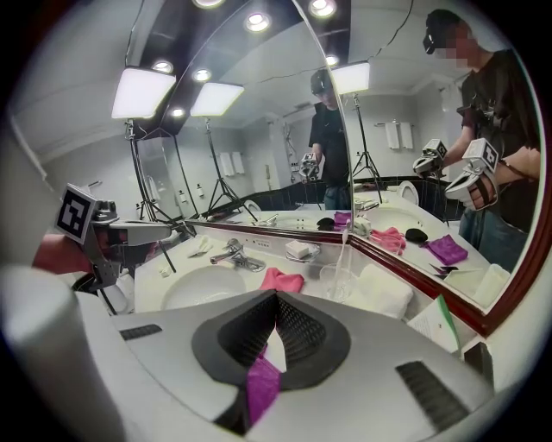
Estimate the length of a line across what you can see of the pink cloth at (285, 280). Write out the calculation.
Actual span ≈ 12.8 cm
Opposite edges: (264, 278), (304, 282)
Span in pixels = √((304 − 264)² + (282 − 278)²) = 40 px
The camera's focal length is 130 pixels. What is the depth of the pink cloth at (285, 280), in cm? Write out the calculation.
Depth = focal length × actual span / span in pixels = 130 × 12.8 / 40 = 41.6 cm
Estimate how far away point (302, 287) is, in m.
0.375
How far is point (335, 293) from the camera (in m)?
0.294
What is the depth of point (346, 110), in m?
1.371
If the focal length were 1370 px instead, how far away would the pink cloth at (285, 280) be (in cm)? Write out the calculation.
Depth = focal length × actual span / span in pixels = 1370 × 12.8 / 40 = 438.4 cm
